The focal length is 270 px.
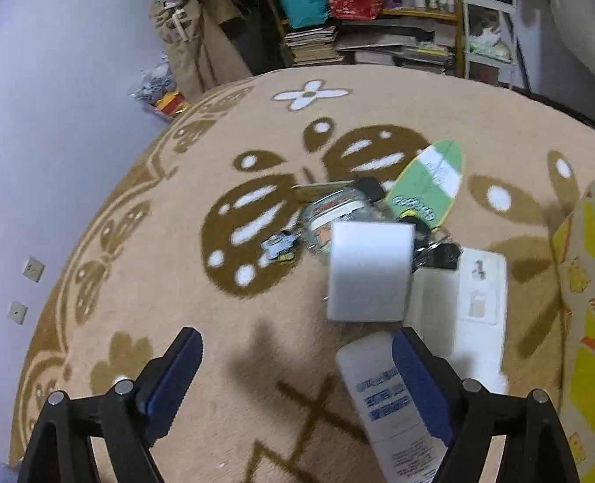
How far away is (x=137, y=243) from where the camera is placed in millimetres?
283

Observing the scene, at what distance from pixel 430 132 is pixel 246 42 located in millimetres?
1094

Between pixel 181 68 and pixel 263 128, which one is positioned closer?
pixel 263 128

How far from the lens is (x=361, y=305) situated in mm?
162

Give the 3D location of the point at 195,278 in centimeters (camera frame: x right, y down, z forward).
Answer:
(-9.3, 3.3, 23.2)

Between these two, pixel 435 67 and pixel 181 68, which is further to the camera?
pixel 181 68

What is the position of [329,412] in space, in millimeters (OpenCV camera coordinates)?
(22, 114, 153)

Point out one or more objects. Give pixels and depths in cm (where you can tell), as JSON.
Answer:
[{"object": "clear packet", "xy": [332, 212]}, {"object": "white foam block", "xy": [368, 272], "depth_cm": 15.9}, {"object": "flat white package", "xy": [471, 304], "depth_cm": 15.1}]

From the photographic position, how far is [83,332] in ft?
0.793

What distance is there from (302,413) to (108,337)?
0.219 m

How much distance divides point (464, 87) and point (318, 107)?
0.229 m

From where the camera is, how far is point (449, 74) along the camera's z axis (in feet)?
2.555

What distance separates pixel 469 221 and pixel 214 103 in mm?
481

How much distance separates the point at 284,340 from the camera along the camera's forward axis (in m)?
0.186

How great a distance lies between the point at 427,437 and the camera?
11.5 cm

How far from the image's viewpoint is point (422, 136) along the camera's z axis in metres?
0.252

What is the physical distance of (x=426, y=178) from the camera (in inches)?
8.44

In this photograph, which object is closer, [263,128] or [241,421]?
[241,421]
